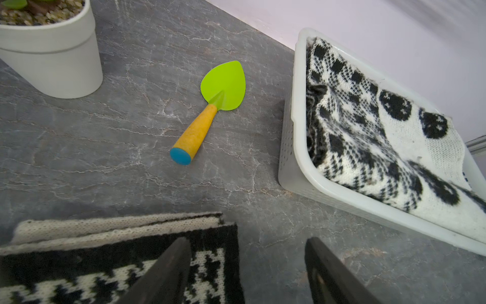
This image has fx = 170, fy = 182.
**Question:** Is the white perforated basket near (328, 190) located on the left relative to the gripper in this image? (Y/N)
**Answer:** N.

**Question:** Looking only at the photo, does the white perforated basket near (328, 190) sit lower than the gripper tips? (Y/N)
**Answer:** N.

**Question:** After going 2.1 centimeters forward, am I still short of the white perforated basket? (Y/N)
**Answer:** Y.

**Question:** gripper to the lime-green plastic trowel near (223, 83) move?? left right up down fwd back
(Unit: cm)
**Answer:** 4 to the left / 5 up / 25 forward

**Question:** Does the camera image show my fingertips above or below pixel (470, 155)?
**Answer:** Below.

